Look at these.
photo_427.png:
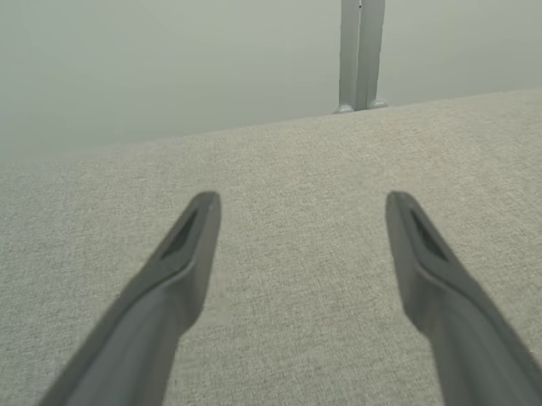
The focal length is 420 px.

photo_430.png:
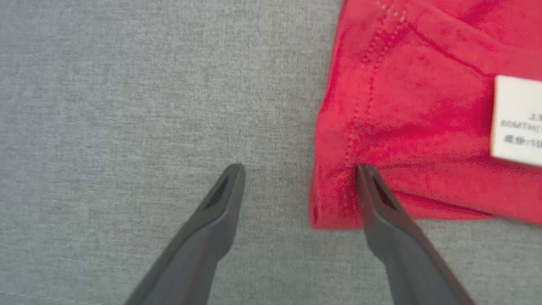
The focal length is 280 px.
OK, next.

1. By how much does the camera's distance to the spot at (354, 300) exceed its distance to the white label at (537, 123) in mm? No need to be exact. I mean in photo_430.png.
26 millimeters
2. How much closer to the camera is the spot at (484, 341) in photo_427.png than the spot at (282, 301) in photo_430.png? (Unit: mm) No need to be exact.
51 millimeters
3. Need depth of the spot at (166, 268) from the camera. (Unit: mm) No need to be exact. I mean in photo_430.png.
66 millimeters
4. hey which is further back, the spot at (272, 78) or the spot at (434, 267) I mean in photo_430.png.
the spot at (272, 78)
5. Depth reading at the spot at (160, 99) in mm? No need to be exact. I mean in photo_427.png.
652 millimeters
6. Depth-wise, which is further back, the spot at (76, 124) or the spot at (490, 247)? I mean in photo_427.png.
the spot at (76, 124)
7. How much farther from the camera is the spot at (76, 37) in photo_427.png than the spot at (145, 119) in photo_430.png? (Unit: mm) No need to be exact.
459 millimeters
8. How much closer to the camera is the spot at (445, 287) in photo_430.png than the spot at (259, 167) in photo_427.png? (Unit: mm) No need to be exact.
263 millimeters
